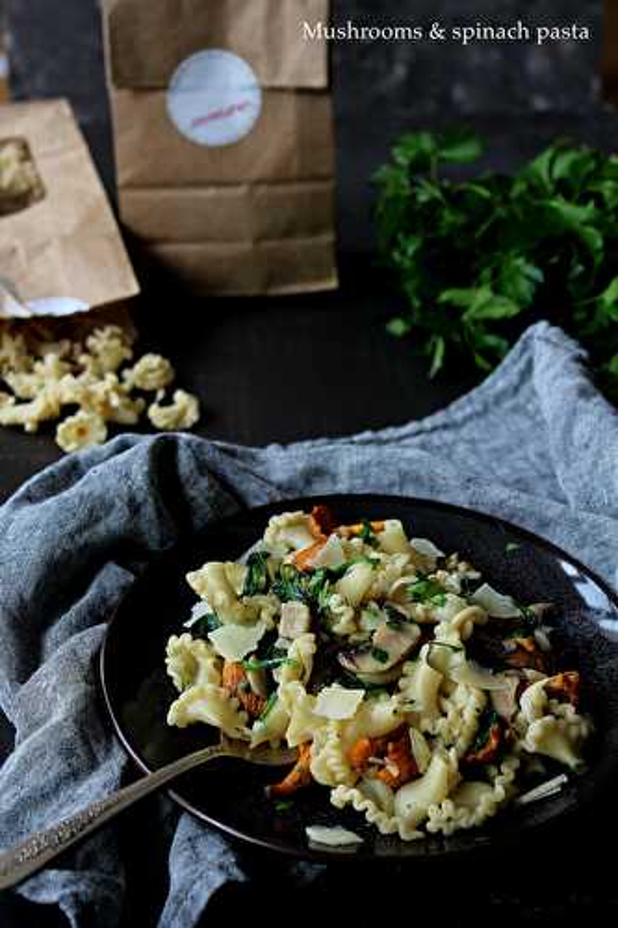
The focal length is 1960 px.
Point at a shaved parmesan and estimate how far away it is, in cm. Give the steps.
Pixel: (331, 836)
Edge pixels: (305, 830), (360, 841)
Size in the image = √((360 − 305)² + (841 − 830)²) = 56 px
Physical size ≈ 2.3 cm
Distance = focal length × physical size / size in the image = 1960 × 2.3 / 56 = 80.5 cm
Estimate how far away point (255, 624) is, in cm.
89.5
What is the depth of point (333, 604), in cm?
87.6
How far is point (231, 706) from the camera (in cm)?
85.3
